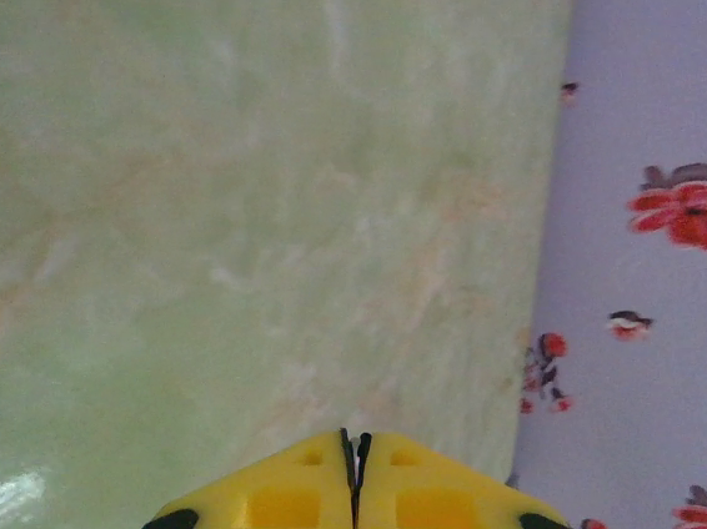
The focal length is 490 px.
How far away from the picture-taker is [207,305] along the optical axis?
0.479 feet

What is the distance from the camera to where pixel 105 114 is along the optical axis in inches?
4.40

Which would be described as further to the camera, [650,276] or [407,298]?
[650,276]

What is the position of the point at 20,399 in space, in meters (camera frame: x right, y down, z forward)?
(-0.072, 0.029, 0.105)

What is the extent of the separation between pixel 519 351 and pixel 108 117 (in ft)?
1.590

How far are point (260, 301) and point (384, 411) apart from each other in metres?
0.125

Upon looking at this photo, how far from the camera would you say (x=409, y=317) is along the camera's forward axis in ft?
0.885

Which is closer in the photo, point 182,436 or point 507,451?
point 182,436

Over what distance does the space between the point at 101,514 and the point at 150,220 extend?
7.8 cm

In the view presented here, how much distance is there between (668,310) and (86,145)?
0.583m

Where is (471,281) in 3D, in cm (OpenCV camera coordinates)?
(8.4, 1.2, 35.0)

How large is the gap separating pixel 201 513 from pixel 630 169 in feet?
1.880

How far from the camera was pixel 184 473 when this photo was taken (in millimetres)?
148

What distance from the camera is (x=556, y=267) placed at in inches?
22.76

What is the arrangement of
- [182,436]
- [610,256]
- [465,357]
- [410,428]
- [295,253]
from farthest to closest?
[610,256] > [465,357] > [410,428] > [295,253] > [182,436]

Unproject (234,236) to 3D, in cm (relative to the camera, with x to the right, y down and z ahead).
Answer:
(-3.7, -0.9, 15.1)

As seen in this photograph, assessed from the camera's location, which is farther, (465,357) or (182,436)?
(465,357)

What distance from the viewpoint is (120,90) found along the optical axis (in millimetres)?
114

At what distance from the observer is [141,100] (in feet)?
0.389

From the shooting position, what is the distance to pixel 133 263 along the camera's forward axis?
0.404ft

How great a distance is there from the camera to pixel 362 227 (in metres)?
0.214

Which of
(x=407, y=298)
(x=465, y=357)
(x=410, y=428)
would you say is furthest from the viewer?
(x=465, y=357)

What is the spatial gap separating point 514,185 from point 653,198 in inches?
8.47
